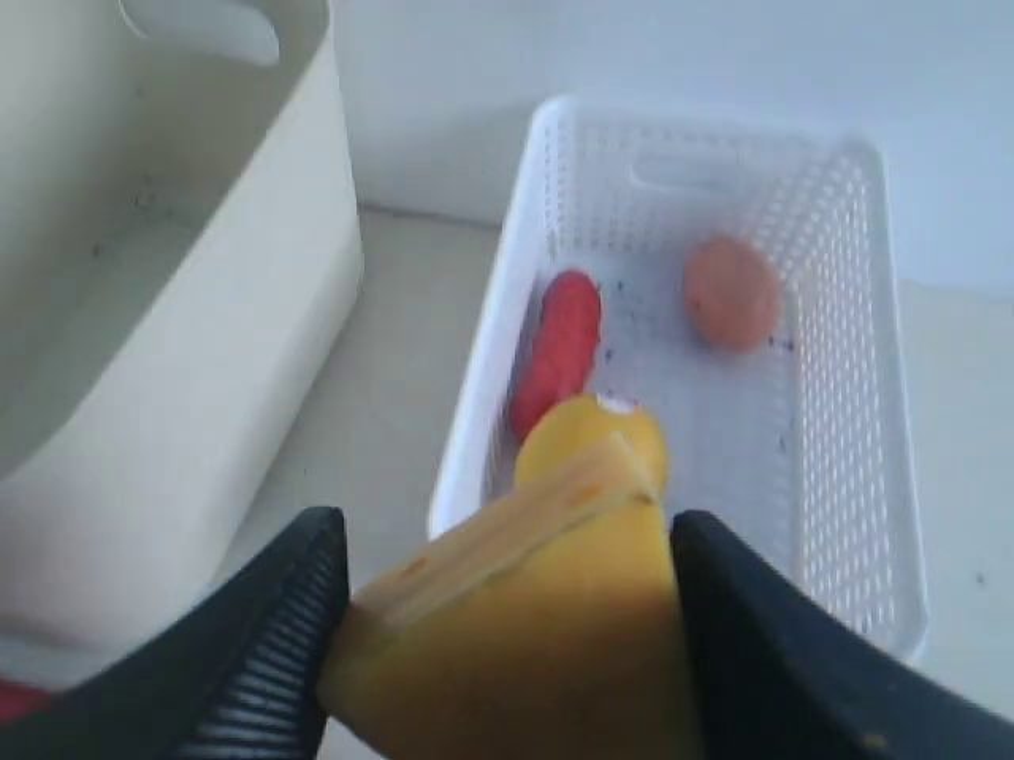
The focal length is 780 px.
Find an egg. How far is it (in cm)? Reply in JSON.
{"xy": [729, 292], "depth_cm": 35.3}
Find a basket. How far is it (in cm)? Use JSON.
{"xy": [697, 382], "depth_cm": 36.4}
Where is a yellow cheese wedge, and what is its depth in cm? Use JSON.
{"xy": [531, 642], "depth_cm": 8.6}
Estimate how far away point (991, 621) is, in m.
0.308
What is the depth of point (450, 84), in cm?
35.0
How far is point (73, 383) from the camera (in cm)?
36.7
